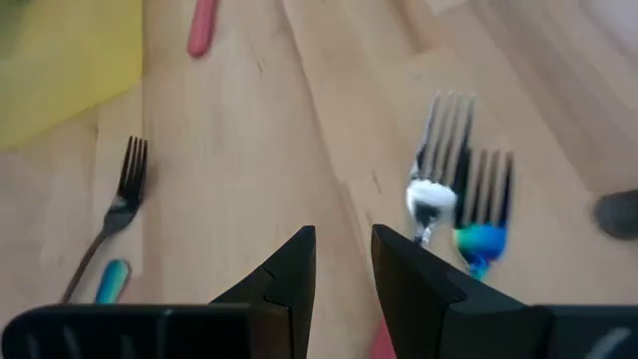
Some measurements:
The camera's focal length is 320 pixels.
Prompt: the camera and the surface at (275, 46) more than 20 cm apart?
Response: Yep.

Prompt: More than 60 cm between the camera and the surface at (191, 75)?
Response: Nope.

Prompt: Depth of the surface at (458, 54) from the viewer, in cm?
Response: 19.6 cm.

